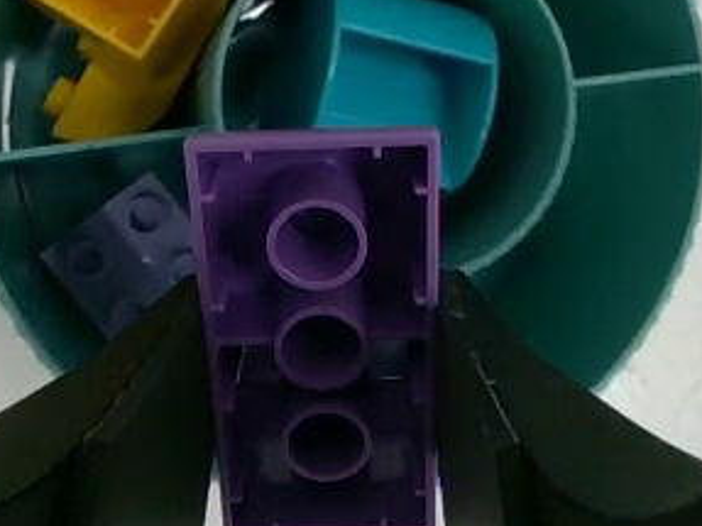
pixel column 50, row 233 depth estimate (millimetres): 190
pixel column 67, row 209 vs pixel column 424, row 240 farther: pixel column 67, row 209
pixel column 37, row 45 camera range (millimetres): 195
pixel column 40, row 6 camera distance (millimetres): 177
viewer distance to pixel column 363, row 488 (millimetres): 142
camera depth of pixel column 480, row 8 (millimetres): 174
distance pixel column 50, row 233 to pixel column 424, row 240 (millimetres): 91
